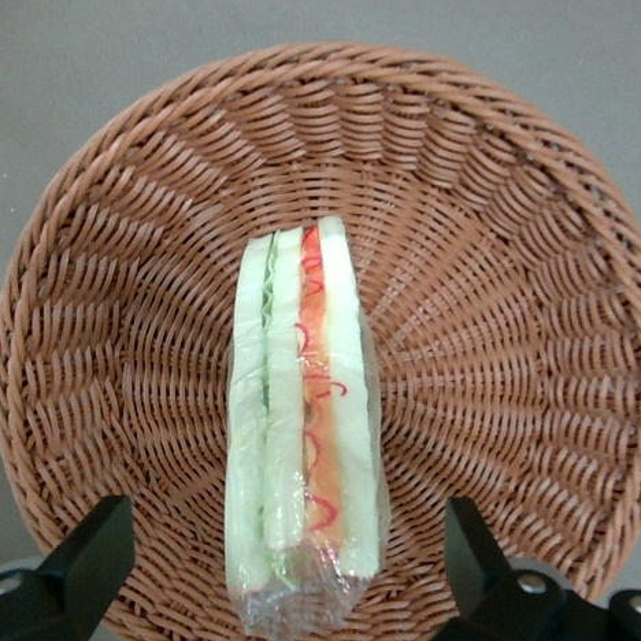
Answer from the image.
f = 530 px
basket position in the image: [507, 343]
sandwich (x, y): [303, 437]
